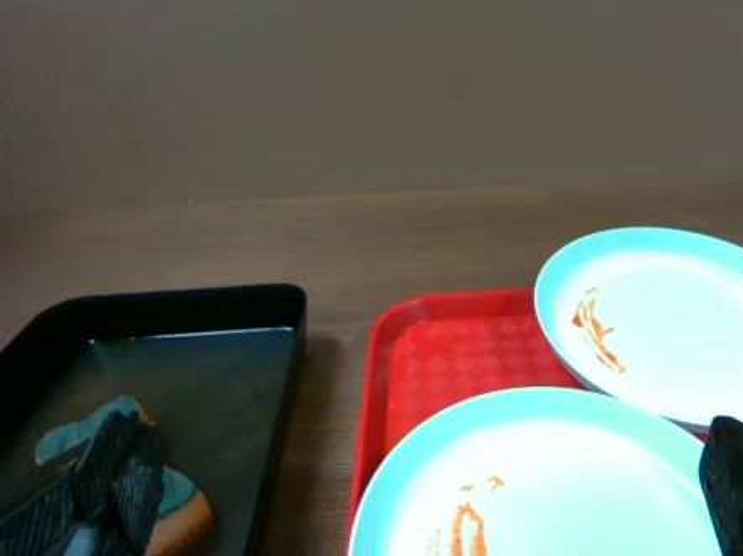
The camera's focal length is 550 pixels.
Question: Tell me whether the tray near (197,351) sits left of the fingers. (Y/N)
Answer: Y

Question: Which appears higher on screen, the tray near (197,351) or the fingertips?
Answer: the tray near (197,351)

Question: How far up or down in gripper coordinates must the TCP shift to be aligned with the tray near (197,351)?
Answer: 0.155 m down

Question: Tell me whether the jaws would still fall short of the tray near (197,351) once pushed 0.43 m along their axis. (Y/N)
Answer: N

